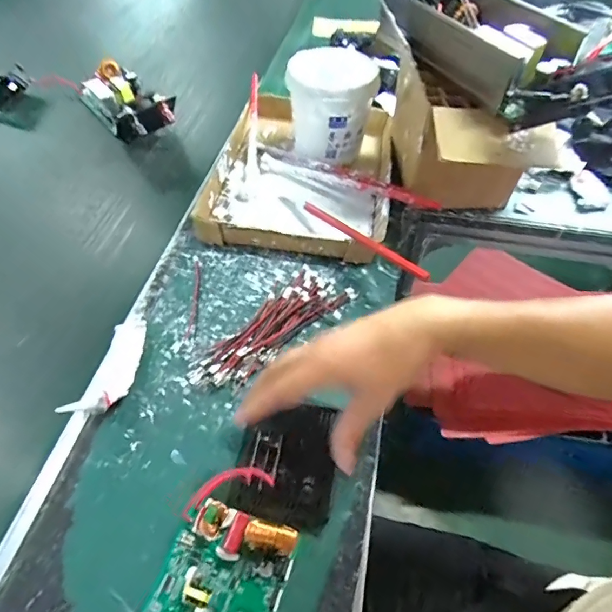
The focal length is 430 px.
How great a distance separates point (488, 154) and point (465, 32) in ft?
0.440

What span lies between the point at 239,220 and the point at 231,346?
0.197 meters

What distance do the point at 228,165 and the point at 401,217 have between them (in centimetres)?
26.0

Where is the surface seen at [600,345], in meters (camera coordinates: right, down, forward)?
(0.219, 0.029, 0.322)

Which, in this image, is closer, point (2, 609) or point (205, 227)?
point (2, 609)

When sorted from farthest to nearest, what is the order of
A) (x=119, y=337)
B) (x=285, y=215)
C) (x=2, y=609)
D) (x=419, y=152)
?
(x=285, y=215)
(x=419, y=152)
(x=119, y=337)
(x=2, y=609)

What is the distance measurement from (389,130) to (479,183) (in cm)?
21.1

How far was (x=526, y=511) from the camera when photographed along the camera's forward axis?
98.2 cm

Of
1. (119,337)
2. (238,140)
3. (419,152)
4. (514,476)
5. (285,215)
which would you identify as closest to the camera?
(119,337)

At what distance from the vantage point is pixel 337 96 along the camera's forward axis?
56.1 cm

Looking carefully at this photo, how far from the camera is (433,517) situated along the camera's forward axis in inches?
40.86

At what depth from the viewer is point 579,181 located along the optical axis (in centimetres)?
60.2

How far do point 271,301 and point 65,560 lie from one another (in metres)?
0.291

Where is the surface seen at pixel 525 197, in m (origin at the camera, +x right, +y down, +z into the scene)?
(0.305, -0.151, 0.602)

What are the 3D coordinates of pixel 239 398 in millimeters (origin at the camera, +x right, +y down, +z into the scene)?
(-65, 90, 421)

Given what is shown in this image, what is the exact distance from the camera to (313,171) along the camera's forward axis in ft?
1.995

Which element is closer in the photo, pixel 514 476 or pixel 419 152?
pixel 419 152

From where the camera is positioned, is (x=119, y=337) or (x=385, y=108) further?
(x=385, y=108)

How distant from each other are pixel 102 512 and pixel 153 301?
0.218 m

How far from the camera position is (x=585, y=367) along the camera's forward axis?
333 mm

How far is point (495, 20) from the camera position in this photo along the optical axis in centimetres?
52.7

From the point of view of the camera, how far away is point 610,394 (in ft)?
1.169

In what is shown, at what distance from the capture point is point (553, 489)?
0.937 meters
